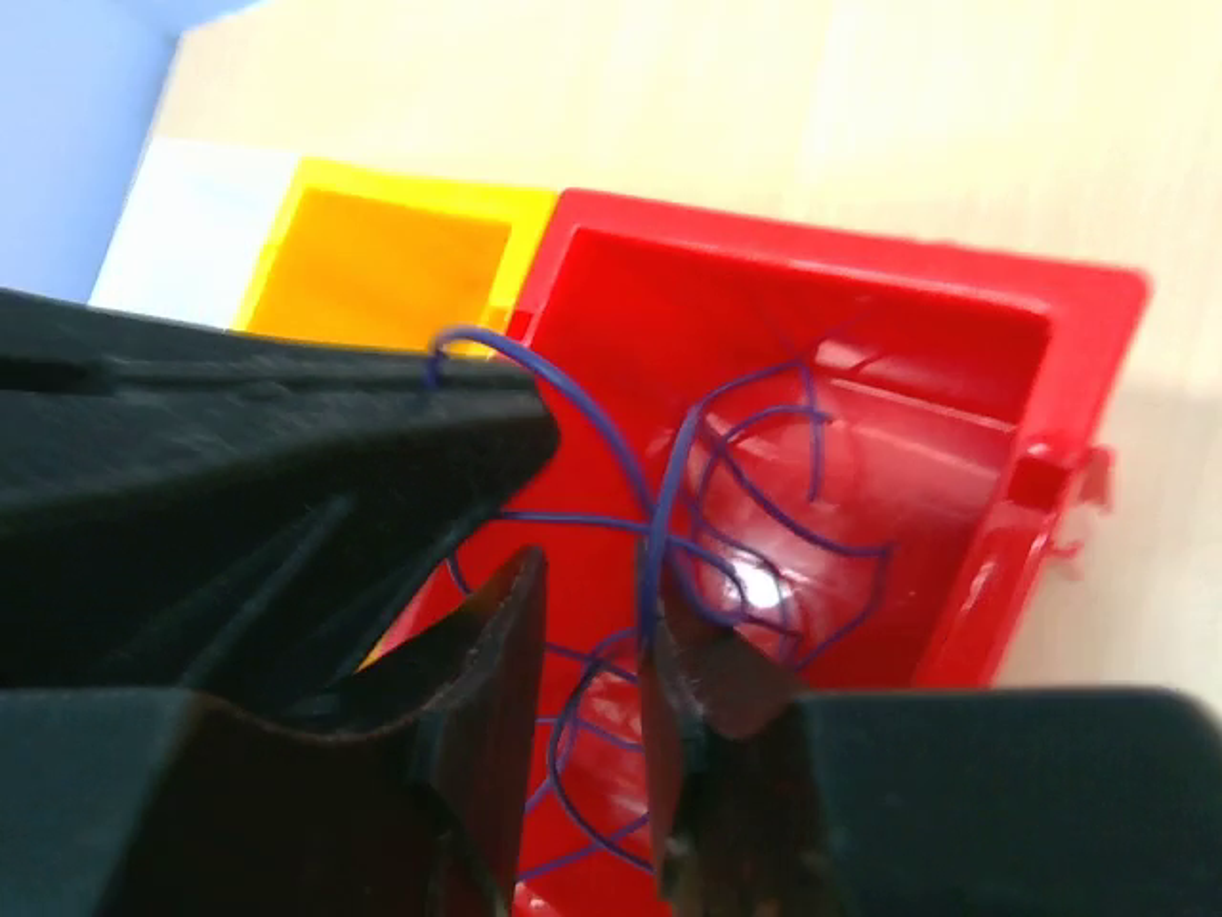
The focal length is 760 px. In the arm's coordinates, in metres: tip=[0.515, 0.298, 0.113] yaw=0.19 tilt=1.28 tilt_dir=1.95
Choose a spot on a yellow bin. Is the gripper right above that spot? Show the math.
Yellow bin: pixel (375, 258)
Spot straight below the gripper: (588, 561)
Gap right in the picture ≈ -0.110 m
Gap up in the picture ≈ 0.128 m
Picture right, in the arm's axes = (cos(yaw), sin(yaw)) = (cos(0.19), sin(0.19)) = (0.982, 0.189)
Picture up, in the arm's axes = (-sin(yaw), cos(yaw)) = (-0.189, 0.982)
Move = gap right × picture right + gap up × picture up = -0.110 × (0.982, 0.189) + 0.128 × (-0.189, 0.982) = (-0.132, 0.105) m
New position = tip + move = (0.515, 0.298) + (-0.132, 0.105) = (0.383, 0.403) m
Length of the move = √((-0.132)² + 0.105²) = 0.169 m
Lined up (within 0.02 m)? 0.169 ≥ 0.02, so no
